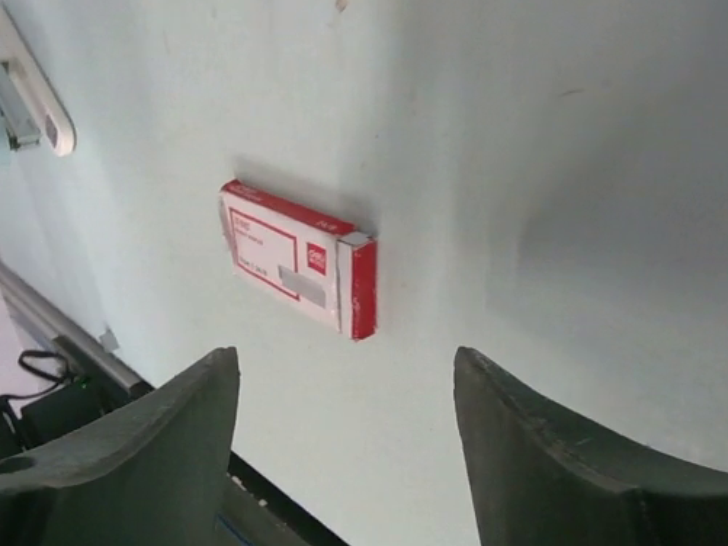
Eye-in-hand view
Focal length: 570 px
From where this photo was taken, how far away is the short grey strip at (304, 286)?

204 millimetres

Is it the case that the surface at (496, 310) lies farther from the camera than the red-and-white packet at (300, 257)?

No

What is the depth value of the surface at (199, 395)?

108 millimetres

Depth-wise, which is further back, the surface at (193, 445) or the surface at (50, 347)?

The surface at (50, 347)

From this vantage point, how far off is the surface at (18, 481)?

61 millimetres

which is nearer, the surface at (536, 482) or the surface at (366, 169)

The surface at (536, 482)

Distance of the red-and-white packet at (300, 257) relative to the short grey strip at (304, 286)?

11 millimetres

How far is it from the surface at (193, 445) over to the surface at (366, 169)?

102 millimetres

